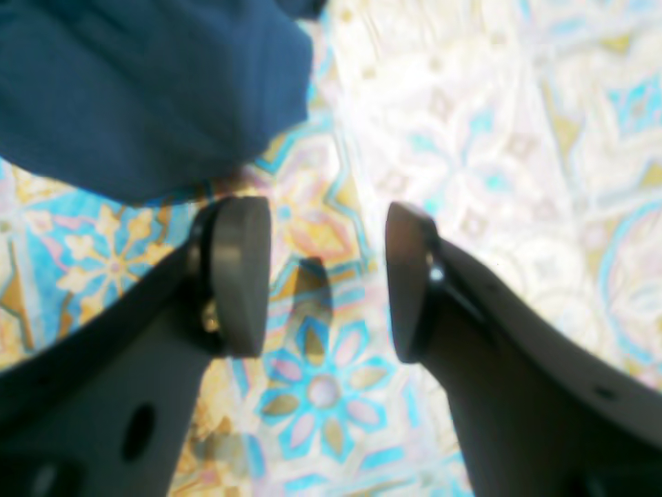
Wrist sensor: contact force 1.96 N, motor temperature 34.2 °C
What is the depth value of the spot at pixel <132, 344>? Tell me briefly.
It's roughly 6.3 centimeters from the lens.
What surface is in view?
It is a surface with a colourful floral, tile-like pattern.
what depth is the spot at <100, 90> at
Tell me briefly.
The spot at <100, 90> sits about 18.5 centimeters away.
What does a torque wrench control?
How tightly a fastener is turned.
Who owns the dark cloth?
Can't tell from the photo.
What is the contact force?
The contact force is 1.96 N.
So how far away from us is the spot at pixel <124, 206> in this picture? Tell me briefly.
Its depth is about 18.9 centimeters.
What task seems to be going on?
The gripper seems to be getting ready to pick up or move a piece of dark cloth.
